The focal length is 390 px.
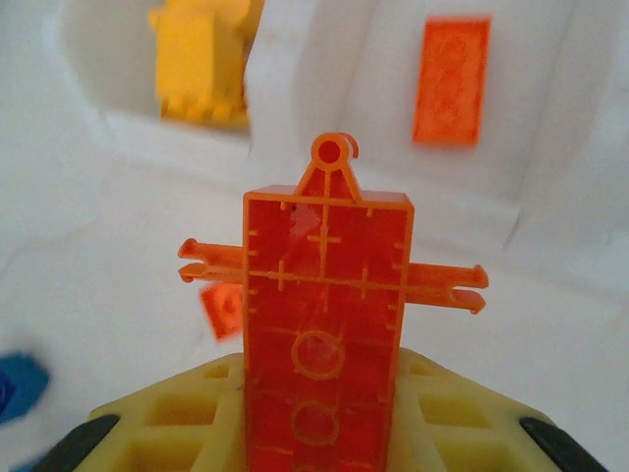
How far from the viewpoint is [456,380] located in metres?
0.077

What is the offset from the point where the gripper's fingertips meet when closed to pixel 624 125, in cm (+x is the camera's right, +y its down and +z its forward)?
(9.2, -6.7, 2.0)

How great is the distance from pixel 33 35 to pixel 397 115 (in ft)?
0.913

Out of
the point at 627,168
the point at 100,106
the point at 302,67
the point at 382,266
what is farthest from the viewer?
the point at 100,106

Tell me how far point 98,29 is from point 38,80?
0.413ft

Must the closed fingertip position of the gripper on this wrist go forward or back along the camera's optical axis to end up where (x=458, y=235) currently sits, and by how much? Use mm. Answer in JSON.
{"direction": "forward", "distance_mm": 72}

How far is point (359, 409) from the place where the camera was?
0.078 metres

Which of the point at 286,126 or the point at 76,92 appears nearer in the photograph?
the point at 286,126

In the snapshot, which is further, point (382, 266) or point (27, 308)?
point (27, 308)

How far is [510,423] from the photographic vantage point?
2.45 inches

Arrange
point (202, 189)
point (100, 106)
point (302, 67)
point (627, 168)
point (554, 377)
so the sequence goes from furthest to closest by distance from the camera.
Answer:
point (202, 189), point (100, 106), point (554, 377), point (302, 67), point (627, 168)

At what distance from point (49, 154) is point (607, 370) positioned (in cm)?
36.0

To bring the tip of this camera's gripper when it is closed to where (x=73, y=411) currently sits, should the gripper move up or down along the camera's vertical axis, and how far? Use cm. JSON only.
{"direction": "down", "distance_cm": 8.2}

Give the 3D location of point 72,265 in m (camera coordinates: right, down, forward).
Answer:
(-0.164, 0.020, 0.261)

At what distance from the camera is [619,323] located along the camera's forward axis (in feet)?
0.582

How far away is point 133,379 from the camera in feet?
0.794

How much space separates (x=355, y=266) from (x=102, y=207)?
9.32 inches

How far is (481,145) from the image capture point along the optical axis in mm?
196

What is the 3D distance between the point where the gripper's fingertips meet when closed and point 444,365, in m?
0.125

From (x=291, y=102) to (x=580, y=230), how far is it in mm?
118

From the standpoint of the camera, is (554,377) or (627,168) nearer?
(627,168)

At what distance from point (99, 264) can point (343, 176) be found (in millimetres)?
235

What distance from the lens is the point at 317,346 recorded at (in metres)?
0.078

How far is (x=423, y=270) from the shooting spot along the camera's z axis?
0.261ft

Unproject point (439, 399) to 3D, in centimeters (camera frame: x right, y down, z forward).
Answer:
(2.4, 3.0, 7.2)

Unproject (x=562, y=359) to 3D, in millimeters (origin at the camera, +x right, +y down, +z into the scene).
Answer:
(119, 59, 182)

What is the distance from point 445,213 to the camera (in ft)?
0.533
